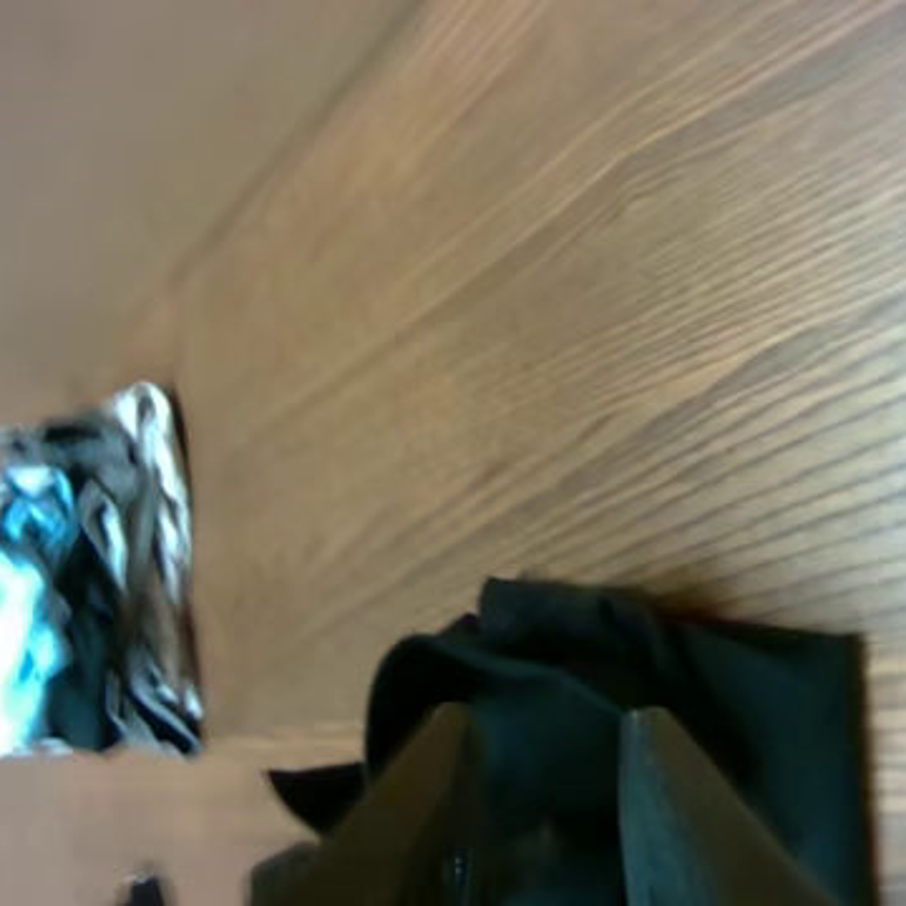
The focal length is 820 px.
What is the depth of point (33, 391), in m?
0.837
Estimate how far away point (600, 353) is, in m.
0.367
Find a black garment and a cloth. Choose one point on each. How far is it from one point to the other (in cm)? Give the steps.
Black garment: at (564, 658), depth ≈ 33.5 cm
Cloth: at (56, 668), depth ≈ 59.3 cm
Difference across the image ≈ 37.5 cm
Depth difference = 59.3 - 33.5 = 25.8 cm
Total distance = √(difference across the image² + depth difference²) = √(37.5² + 25.8²) = 45.5 cm
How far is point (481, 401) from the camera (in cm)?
42.1
